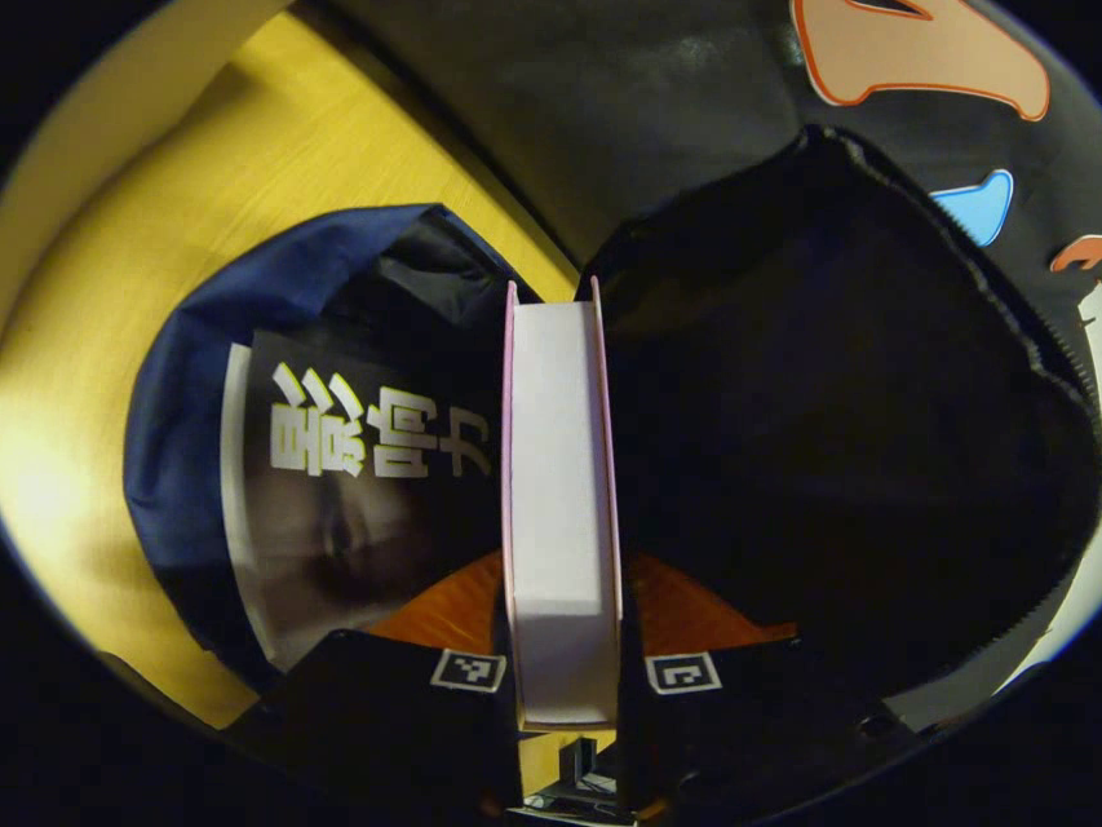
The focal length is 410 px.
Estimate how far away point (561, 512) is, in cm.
11.5
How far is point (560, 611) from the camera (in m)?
0.098
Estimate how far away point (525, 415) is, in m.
0.132
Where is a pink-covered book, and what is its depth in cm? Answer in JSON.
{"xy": [554, 467], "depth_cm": 12.3}
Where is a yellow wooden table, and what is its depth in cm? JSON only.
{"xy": [317, 154], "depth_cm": 20.0}
